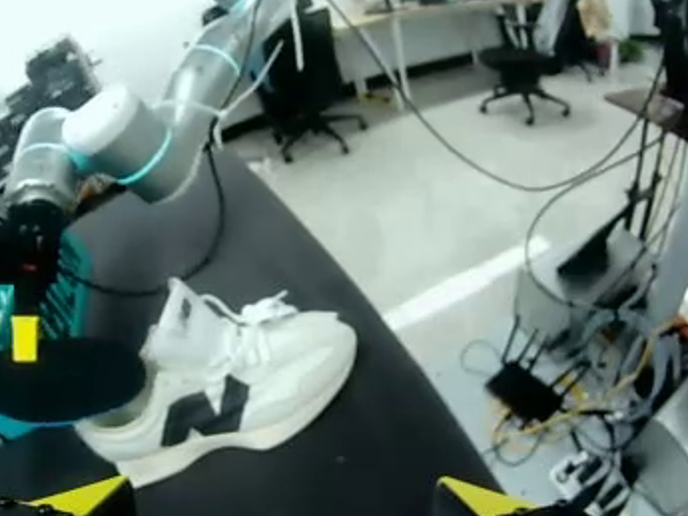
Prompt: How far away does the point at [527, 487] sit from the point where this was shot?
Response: Approx. 82.3 centimeters

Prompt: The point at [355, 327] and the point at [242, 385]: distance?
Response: Approx. 15.8 centimeters

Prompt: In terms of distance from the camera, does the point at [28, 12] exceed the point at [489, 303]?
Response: Yes

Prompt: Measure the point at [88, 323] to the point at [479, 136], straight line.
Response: Approx. 252.2 centimeters

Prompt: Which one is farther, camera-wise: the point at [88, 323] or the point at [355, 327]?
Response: The point at [88, 323]

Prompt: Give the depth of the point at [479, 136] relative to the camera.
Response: Approx. 255.4 centimeters

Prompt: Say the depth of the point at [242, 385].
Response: Approx. 35.1 centimeters

